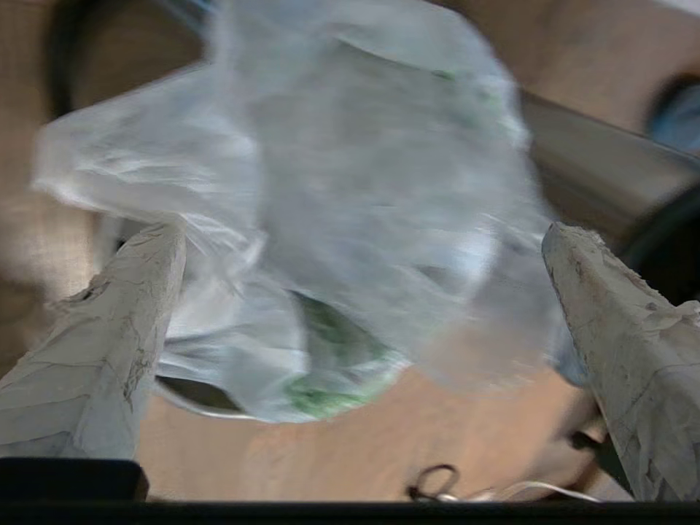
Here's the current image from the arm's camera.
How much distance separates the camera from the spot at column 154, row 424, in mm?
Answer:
650 mm.
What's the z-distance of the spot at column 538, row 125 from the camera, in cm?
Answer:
44.9 cm.
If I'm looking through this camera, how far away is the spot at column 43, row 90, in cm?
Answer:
38.3 cm.
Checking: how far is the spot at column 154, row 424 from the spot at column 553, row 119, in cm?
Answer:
62.3 cm.
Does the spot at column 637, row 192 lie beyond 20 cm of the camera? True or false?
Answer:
True.
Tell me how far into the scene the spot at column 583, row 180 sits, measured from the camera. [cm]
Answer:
38.3 cm.
